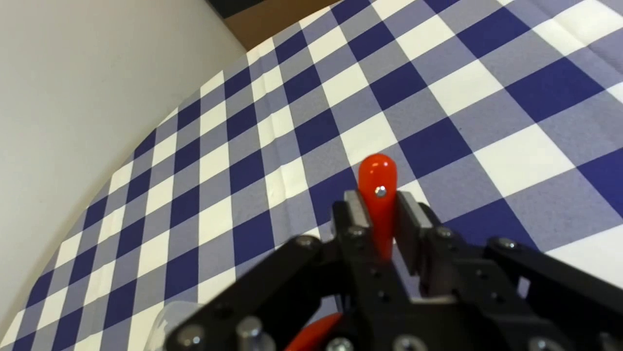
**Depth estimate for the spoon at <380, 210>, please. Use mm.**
Roughly 159 mm.

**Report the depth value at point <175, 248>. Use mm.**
Roughly 389 mm.

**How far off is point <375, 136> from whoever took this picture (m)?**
Roughly 0.32 m.

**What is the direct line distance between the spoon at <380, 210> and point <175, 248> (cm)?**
Roughly 30 cm.

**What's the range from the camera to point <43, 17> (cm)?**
Roughly 64 cm.

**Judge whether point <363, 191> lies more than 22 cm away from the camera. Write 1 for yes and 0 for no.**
0

